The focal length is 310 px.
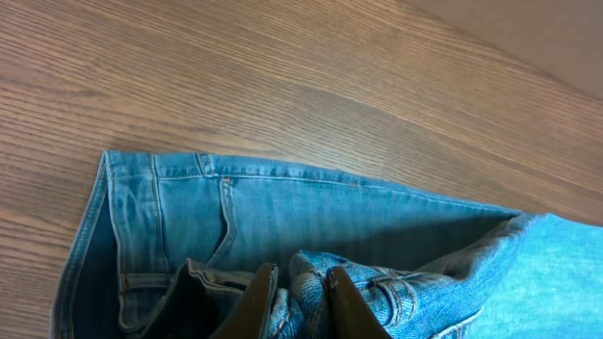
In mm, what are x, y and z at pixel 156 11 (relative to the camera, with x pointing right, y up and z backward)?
(-151, 165, -323)

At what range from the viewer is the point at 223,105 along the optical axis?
0.33 m

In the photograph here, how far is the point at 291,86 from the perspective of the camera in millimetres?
353

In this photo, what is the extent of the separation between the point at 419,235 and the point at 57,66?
1.341ft

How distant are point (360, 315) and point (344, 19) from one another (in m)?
0.39

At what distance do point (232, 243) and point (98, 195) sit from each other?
0.415 feet

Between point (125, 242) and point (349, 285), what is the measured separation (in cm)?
26.1

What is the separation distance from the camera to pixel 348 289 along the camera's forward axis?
0.07 m

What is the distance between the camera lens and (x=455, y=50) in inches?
16.97

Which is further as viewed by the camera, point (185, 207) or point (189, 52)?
point (189, 52)

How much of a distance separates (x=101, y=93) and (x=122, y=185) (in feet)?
0.30

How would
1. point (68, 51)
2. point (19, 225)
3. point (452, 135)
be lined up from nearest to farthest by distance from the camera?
1. point (19, 225)
2. point (68, 51)
3. point (452, 135)

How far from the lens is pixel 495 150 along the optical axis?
424 mm

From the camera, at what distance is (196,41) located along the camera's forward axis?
330 millimetres

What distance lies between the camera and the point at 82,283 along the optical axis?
264 millimetres

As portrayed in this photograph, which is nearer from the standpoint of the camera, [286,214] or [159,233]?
[159,233]

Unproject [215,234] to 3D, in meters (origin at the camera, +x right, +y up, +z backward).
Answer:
(-0.083, -0.062, -0.300)

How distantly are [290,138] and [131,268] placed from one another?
0.20m

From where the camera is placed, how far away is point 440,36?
0.43 m

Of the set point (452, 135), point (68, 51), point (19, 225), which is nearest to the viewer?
point (19, 225)

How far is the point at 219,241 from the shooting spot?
0.985ft

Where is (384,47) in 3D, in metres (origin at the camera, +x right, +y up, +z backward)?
(0.107, 0.156, -0.398)
